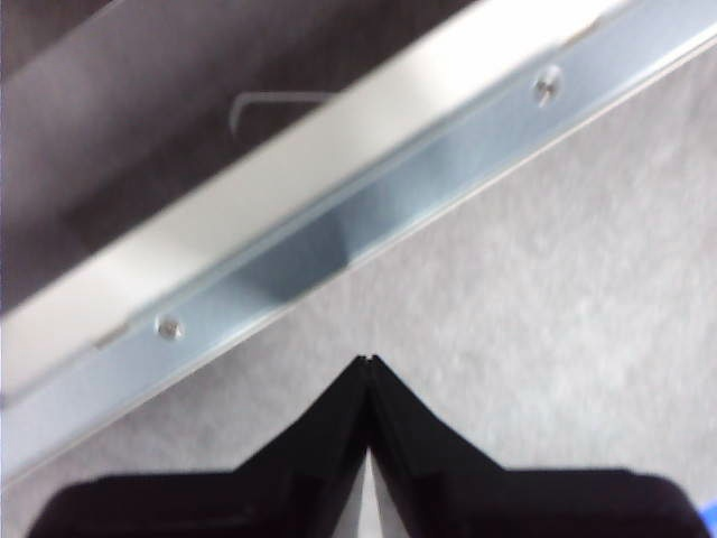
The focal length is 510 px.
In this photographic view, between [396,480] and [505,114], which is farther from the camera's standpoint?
[505,114]

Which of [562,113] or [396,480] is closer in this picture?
[396,480]

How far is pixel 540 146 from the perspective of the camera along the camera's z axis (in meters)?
0.139

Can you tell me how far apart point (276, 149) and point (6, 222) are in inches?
4.51

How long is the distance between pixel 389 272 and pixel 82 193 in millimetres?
114

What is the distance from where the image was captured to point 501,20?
5.25 inches

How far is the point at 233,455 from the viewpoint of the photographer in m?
0.220

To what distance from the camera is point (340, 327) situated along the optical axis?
0.674 ft

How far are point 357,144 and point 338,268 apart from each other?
3.5 cm

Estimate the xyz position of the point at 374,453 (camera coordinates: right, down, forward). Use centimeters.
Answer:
(0.2, 4.1, 11.3)

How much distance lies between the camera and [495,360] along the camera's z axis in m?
0.217

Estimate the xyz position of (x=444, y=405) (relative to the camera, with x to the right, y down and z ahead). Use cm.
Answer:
(3.4, 5.9, 22.2)

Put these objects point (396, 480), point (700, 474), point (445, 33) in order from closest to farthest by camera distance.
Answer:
point (396, 480) → point (445, 33) → point (700, 474)

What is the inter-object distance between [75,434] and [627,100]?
215mm

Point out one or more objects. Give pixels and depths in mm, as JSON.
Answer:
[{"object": "point", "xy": [368, 361], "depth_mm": 127}, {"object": "door", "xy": [336, 214], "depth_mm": 139}]

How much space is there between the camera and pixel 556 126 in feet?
0.453

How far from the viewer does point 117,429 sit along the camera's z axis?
0.694ft

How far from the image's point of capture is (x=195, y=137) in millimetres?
177
